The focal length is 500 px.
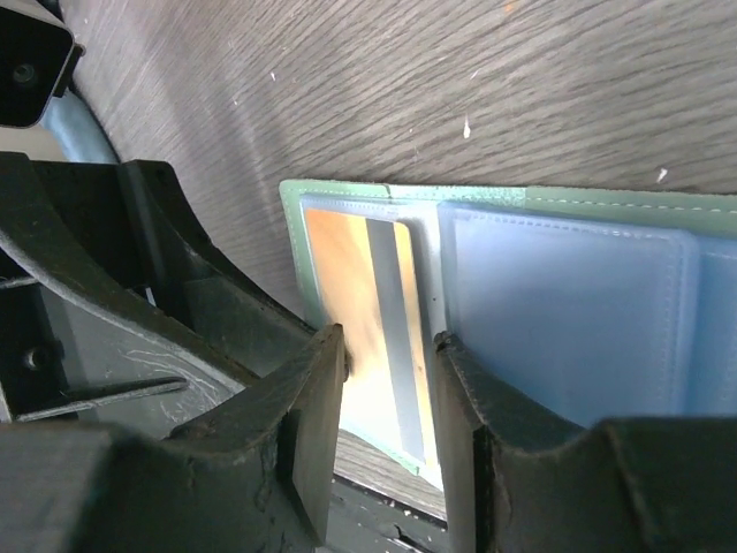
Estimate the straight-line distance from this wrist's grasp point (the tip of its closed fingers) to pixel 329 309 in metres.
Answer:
0.04

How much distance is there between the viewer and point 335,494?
0.24m

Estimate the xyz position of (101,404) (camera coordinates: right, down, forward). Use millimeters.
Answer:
(-79, 38, 151)

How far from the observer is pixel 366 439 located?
0.20m

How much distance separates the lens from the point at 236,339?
19.5cm

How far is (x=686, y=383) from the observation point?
0.318ft

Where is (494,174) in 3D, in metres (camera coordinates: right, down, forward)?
(0.032, -0.026, 0.124)

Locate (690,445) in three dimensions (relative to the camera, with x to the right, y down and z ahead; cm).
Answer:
(2.2, 1.1, 3.2)

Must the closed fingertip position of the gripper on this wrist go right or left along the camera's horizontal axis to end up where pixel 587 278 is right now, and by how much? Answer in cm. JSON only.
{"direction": "right", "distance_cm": 4.3}

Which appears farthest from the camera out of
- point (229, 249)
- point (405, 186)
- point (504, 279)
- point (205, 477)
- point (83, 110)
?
point (83, 110)

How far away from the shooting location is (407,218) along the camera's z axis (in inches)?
5.74

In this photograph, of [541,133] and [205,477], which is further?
[541,133]

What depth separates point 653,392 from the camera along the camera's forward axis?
0.10 metres

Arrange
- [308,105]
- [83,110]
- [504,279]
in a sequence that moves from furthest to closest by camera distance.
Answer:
[83,110], [308,105], [504,279]

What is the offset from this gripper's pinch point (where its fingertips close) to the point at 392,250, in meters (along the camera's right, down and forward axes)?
(0.002, -0.028, 0.003)

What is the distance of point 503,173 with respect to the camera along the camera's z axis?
121mm

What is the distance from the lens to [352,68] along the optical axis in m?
0.15

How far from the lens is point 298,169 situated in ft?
0.63

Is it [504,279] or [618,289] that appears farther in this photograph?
[504,279]

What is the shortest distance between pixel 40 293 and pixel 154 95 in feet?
0.56

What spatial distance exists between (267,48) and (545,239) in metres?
0.13

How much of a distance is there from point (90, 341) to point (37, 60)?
0.10 meters

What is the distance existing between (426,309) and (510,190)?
0.150ft

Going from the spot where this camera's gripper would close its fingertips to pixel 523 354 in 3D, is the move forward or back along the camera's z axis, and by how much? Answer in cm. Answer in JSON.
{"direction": "back", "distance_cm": 2.3}

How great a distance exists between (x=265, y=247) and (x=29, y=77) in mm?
103

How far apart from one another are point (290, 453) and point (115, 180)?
0.17 metres
